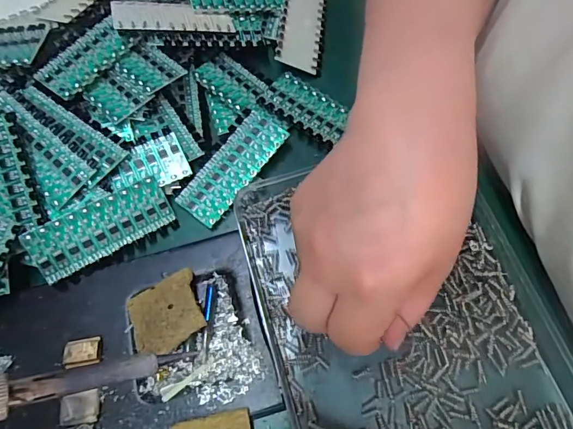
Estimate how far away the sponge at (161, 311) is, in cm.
22.2
